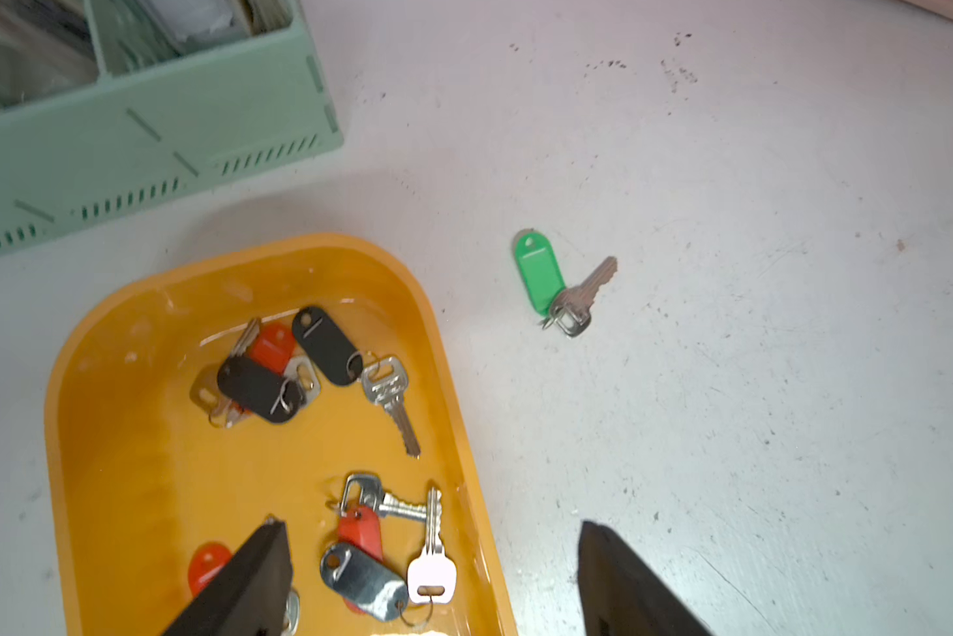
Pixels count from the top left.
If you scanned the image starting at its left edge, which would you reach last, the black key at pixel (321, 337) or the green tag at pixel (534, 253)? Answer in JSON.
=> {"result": "the green tag"}
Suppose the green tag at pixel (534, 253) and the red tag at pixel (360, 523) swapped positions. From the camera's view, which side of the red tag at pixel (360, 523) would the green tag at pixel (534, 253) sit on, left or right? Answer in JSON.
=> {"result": "left"}
